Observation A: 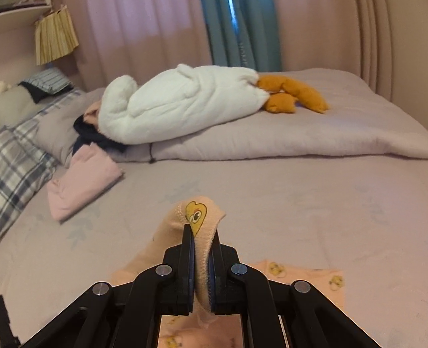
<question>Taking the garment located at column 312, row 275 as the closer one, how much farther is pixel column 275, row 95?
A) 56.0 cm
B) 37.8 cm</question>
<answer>B</answer>
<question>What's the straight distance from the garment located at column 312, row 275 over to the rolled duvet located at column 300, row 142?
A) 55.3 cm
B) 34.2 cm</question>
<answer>B</answer>
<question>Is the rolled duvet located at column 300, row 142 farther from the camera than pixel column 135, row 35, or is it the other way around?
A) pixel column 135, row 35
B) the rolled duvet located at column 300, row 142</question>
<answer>A</answer>
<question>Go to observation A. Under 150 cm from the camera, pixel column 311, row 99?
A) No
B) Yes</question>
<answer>B</answer>
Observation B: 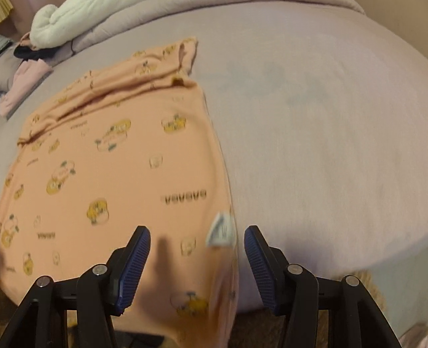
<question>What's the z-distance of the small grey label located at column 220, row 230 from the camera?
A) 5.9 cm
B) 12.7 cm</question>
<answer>B</answer>
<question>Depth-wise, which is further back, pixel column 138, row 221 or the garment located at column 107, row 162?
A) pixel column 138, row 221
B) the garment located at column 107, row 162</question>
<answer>B</answer>
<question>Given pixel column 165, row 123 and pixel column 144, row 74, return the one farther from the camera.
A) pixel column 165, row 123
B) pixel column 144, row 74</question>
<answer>B</answer>
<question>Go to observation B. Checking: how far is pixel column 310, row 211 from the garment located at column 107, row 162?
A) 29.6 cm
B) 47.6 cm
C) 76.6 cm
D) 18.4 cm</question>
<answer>D</answer>
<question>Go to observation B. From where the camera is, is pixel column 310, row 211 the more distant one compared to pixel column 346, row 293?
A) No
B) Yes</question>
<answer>B</answer>
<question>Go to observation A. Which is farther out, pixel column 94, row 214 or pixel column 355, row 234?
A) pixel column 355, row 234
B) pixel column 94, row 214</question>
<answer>B</answer>
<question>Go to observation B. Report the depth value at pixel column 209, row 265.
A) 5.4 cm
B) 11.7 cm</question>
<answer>B</answer>
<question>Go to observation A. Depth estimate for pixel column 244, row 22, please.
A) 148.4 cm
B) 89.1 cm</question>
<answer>B</answer>
